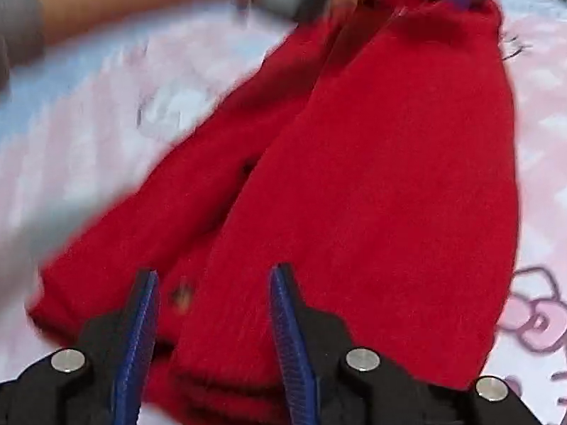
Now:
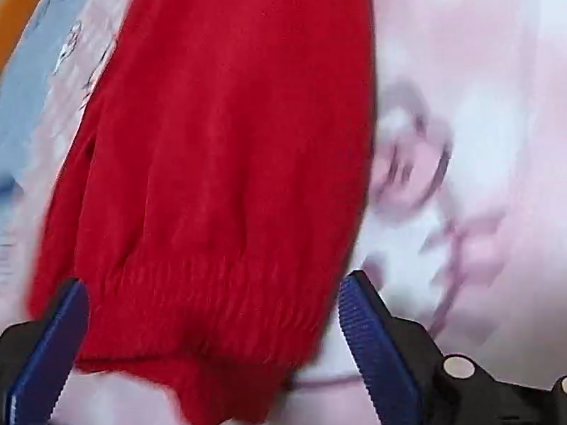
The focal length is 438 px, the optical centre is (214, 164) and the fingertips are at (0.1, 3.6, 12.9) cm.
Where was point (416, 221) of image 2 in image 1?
[548, 357]
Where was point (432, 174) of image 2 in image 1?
[562, 333]
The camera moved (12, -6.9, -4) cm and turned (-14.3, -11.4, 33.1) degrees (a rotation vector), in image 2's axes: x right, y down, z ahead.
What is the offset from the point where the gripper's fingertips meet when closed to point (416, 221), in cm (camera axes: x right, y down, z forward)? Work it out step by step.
In image 1: (548, 357)
Lens distortion: too large to triangulate
Depth by eye ≈ 15.8 cm
Right of the camera ≈ 8.0 cm
Down from the camera ≈ 2.2 cm
From the fingertips = (right, down, depth) − fingertips = (8.0, 2.2, 15.8) − (0.1, 3.6, 12.9) = (7.9, -1.4, 2.9) cm
Is that point where the fingertips would close? no
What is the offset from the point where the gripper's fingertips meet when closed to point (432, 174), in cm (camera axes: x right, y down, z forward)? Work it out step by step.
In image 1: (562, 333)
Lens distortion: too large to triangulate
Depth by eye ≈ 16.0 cm
Right of the camera ≈ 8.8 cm
Down from the camera ≈ 0.4 cm
From the fingertips = (right, down, depth) − fingertips = (8.8, 0.4, 16.0) − (0.1, 3.6, 12.9) = (8.7, -3.2, 3.1) cm
Is that point where the fingertips would close? no
